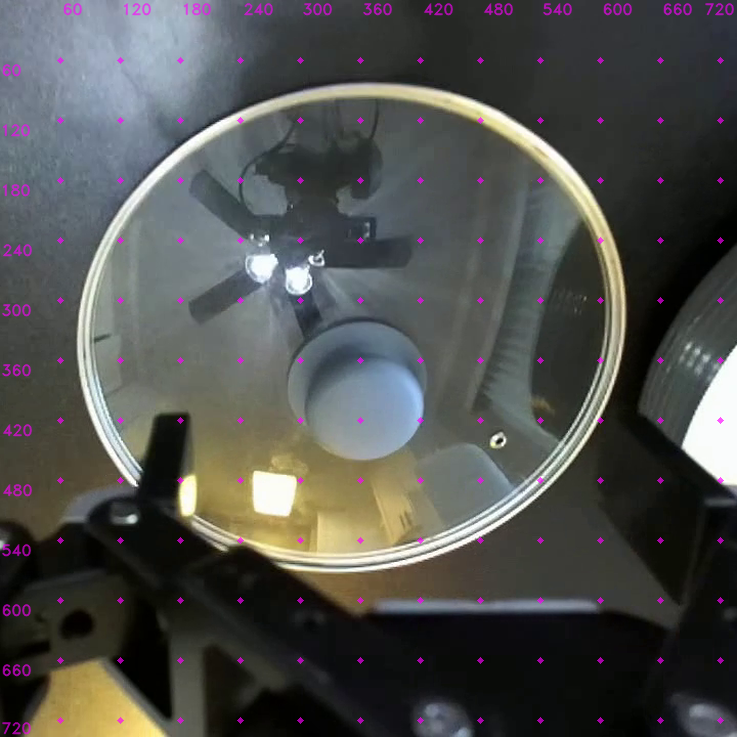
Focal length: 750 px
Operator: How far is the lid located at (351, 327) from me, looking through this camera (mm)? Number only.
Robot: 343
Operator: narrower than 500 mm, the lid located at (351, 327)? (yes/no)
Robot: Yes
